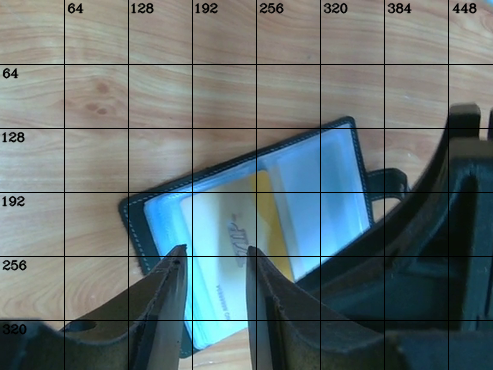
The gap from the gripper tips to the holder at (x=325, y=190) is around 113 mm.
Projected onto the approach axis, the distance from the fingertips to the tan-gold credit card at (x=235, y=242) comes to 41 mm.
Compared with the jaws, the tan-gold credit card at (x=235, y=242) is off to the right.
